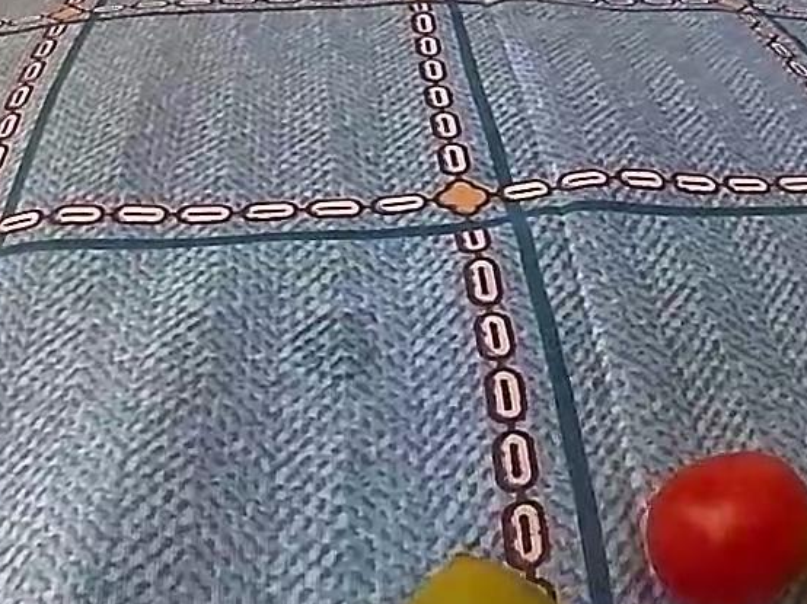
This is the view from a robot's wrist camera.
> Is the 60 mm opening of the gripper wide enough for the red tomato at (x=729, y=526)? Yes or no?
Yes.
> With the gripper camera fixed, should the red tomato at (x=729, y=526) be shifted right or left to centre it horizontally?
Left.
